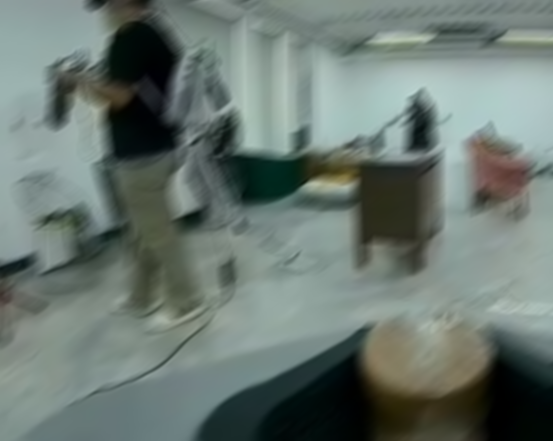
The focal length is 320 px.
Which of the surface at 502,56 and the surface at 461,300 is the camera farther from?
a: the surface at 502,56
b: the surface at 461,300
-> a
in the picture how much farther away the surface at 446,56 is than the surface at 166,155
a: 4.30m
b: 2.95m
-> b
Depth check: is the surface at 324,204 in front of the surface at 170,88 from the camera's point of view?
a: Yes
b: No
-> b
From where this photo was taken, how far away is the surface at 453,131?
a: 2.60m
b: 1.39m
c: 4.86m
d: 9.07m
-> c
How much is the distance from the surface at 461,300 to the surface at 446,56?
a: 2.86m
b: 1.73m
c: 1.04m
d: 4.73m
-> d
